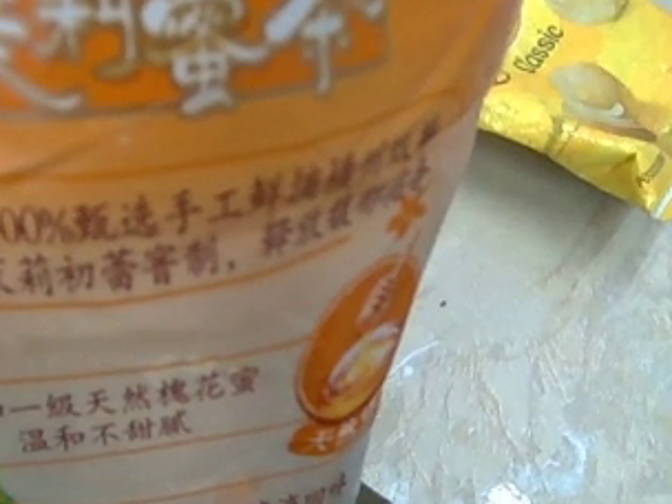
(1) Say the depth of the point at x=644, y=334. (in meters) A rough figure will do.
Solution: 0.44
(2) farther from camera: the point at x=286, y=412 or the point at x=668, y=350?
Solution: point at x=668, y=350
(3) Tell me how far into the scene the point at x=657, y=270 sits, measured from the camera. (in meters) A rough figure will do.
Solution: 0.46
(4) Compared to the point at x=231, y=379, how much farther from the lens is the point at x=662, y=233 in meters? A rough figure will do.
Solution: 0.41
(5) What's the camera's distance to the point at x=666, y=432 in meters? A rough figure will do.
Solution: 0.42
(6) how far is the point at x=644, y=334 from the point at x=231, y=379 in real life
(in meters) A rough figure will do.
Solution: 0.41
